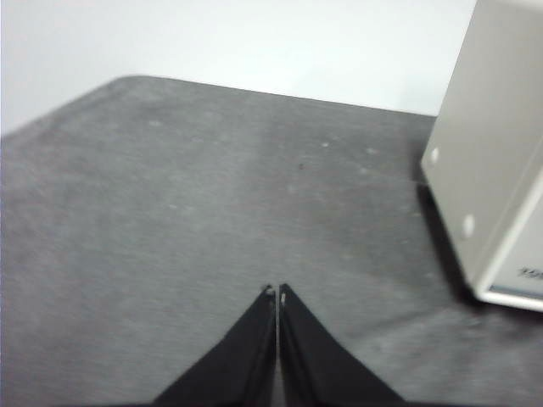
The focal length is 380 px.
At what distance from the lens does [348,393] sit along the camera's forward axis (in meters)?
0.07

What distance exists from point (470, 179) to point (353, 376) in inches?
10.82

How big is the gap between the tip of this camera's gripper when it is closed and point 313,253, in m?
0.21

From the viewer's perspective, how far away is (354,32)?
0.64 m

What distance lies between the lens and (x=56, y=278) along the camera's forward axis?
0.917 feet

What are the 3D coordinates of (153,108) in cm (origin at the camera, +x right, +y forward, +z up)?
(-18.8, 58.8, 14.6)

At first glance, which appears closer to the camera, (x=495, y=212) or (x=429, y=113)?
(x=495, y=212)

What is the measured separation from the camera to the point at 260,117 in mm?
600

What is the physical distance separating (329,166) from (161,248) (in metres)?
0.24

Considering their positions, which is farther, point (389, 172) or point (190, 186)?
point (389, 172)

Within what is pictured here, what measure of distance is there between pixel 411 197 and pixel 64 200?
35.6 cm

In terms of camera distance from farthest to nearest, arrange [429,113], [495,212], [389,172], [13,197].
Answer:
[429,113] → [389,172] → [13,197] → [495,212]

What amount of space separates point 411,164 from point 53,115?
1.592 feet

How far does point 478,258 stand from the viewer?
0.27 m

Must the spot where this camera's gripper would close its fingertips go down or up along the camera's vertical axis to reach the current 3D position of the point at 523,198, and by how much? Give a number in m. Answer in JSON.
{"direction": "up", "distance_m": 0.033}

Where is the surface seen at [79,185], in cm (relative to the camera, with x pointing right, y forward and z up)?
(-19.7, 38.5, 1.9)

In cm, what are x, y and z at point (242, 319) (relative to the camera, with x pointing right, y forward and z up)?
(-0.9, 9.7, -2.9)

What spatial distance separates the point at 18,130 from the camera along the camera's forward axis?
47.7 centimetres

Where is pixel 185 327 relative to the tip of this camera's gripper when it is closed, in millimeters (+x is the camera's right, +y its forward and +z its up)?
(-62, 131, -52)

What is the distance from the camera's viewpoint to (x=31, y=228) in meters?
0.32

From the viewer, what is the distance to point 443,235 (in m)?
0.38

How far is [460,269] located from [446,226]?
3.9cm

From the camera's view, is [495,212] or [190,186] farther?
[190,186]

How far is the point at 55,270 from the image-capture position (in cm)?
28.6

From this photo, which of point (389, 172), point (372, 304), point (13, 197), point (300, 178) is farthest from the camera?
point (389, 172)

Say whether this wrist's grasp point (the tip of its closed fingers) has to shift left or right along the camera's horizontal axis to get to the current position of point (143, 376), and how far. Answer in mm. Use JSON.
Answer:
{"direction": "left", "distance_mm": 78}

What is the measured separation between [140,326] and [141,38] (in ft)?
1.97
